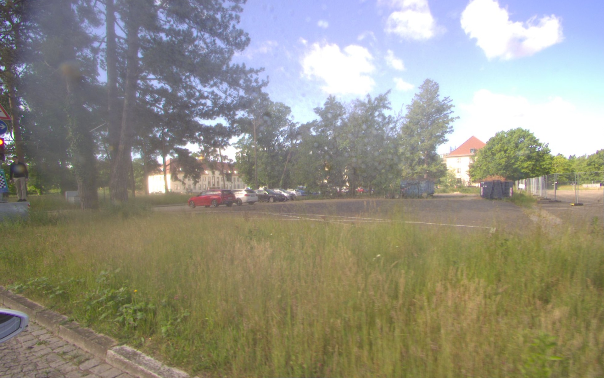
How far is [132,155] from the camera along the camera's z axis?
51.1 ft

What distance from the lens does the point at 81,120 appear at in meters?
14.6

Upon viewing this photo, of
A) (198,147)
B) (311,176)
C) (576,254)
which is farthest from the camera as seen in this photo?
(311,176)

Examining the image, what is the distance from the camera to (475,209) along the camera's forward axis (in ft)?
56.5

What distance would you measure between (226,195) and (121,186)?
10083mm

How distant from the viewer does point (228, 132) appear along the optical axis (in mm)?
19435

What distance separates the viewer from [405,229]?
478cm

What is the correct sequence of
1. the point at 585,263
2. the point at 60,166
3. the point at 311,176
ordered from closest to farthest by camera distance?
the point at 585,263 → the point at 311,176 → the point at 60,166

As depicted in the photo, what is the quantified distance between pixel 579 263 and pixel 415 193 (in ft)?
90.4

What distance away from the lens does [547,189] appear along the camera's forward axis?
999 inches

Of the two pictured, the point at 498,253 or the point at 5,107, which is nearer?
the point at 498,253

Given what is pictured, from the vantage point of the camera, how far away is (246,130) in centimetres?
2017

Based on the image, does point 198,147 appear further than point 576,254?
Yes

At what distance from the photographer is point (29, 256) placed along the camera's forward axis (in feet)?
19.6

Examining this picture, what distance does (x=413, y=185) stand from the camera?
100ft

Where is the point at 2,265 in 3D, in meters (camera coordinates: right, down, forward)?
(-5.40, 1.22, 5.55)

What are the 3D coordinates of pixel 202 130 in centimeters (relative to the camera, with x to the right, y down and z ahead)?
(-604, -369, 1859)

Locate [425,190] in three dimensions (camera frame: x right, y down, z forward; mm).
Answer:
(12013, -422, 30052)

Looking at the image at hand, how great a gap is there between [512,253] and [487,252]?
1.97 ft

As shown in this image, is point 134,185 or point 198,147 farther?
point 134,185

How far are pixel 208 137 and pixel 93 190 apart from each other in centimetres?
704

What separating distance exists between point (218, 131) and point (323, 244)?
15.5 meters

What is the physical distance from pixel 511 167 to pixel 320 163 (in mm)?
59236
